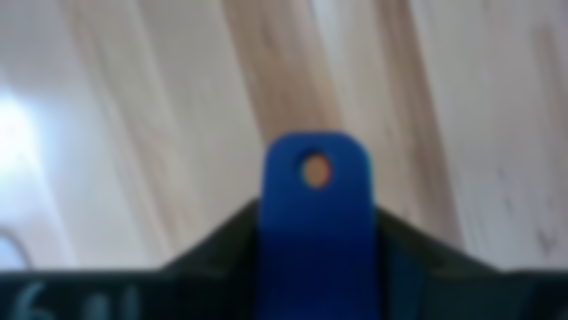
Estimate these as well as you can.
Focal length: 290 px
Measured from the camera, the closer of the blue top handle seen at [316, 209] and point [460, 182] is the blue top handle seen at [316, 209].
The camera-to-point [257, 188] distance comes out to 16 centimeters.
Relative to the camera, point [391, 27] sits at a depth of 14 centimeters.
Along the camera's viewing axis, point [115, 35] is 16 centimeters out.
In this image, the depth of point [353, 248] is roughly 8 centimeters.
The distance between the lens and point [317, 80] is 15 centimeters.
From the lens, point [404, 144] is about 15 centimeters away.
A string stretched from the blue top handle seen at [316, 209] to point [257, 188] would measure 8 centimeters.
